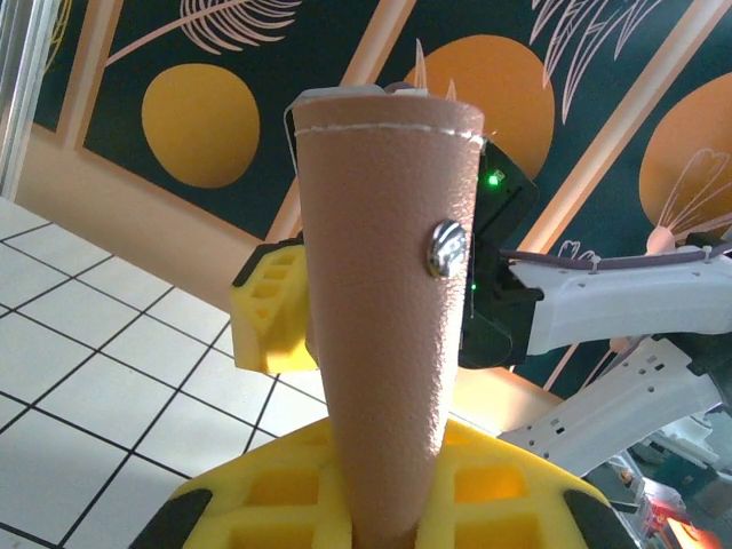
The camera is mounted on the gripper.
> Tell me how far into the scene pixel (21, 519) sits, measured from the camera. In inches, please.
13.4
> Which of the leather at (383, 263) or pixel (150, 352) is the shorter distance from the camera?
leather at (383, 263)
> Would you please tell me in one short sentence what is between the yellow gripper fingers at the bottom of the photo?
A brown, leather-like tapered piece is between the yellow gripper fingers.
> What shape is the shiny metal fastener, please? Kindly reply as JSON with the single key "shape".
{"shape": "round"}
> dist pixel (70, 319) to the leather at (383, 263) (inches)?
23.4
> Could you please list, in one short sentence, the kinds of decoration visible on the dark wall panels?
The dark panels show yellow and orange rounded shapes and pale plant-like line drawings.
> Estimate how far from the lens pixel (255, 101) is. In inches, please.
25.5
